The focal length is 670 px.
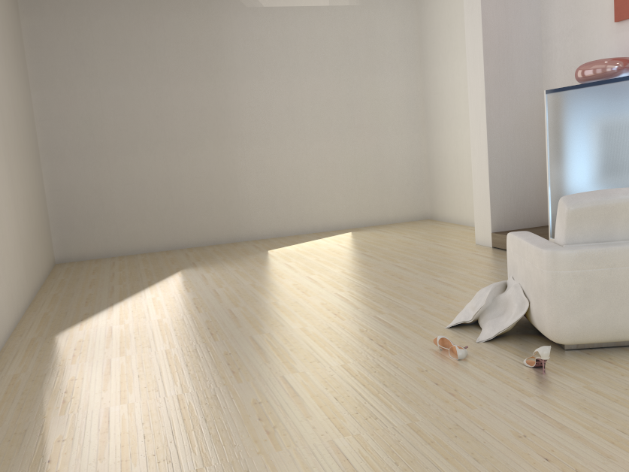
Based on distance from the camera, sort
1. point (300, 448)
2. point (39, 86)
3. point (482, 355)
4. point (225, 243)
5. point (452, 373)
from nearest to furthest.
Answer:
point (300, 448) → point (452, 373) → point (482, 355) → point (39, 86) → point (225, 243)

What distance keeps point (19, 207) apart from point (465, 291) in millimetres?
4200

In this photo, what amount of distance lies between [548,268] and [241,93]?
21.4 ft

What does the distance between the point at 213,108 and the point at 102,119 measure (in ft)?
4.73

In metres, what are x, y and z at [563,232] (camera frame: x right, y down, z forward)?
(1.34, -0.02, 3.55)

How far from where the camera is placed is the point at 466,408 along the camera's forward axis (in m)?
2.95

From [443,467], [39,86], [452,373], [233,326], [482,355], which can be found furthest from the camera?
[39,86]

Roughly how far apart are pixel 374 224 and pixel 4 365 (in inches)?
254

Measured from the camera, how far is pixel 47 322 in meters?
5.40

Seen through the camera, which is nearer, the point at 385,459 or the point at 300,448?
the point at 385,459

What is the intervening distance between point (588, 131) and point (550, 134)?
0.52 m

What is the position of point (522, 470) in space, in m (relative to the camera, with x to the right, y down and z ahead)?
(0.75, 0.84, 2.37)

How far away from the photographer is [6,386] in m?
3.86

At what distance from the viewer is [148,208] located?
9.04 metres

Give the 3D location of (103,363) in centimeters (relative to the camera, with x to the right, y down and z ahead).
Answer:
(-131, 79, 414)

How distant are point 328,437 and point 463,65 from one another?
273 inches

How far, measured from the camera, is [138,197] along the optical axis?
8989 mm

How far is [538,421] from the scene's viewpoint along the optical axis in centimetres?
276

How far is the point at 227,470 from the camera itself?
8.44 ft

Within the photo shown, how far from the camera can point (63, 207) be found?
8.74 metres

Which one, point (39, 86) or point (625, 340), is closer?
point (625, 340)

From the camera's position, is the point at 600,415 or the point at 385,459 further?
the point at 600,415

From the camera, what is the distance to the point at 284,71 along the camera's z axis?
937 cm
